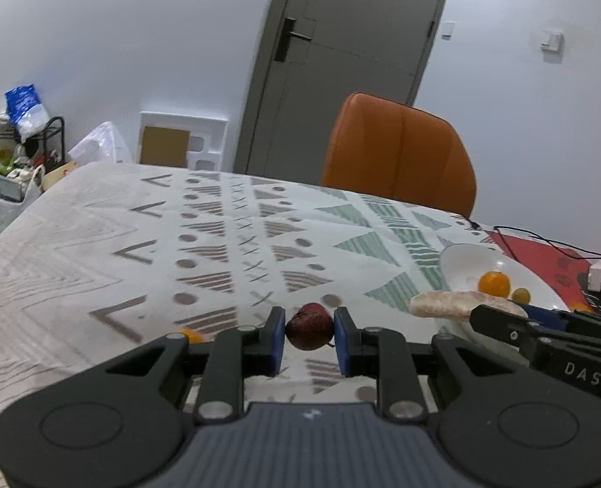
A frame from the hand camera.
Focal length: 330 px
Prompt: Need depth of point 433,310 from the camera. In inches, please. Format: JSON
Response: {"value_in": 8.0}

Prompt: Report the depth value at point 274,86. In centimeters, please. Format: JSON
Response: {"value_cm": 148.7}

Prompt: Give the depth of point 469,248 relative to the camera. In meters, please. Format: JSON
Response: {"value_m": 0.380}

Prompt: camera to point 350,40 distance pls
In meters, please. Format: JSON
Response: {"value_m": 1.403}

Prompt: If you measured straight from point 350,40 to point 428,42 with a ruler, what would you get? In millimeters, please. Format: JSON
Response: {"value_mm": 455}

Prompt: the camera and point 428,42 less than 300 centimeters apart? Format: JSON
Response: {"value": true}

